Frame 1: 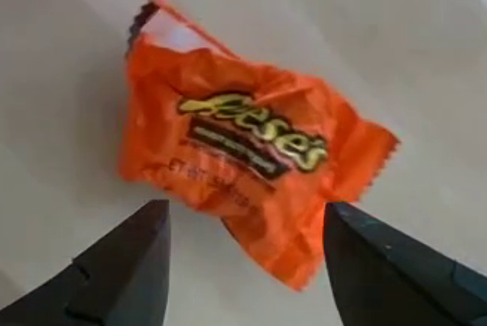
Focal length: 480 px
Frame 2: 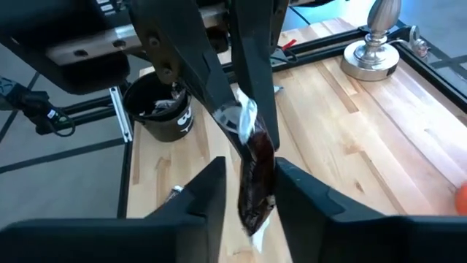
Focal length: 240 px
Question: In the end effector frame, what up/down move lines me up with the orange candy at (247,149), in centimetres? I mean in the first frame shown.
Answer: That's 0.9 cm up, gripper frame.

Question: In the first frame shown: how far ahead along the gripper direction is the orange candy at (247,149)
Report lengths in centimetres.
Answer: 2.6 cm forward.

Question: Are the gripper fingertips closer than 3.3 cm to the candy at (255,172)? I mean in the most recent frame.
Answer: yes

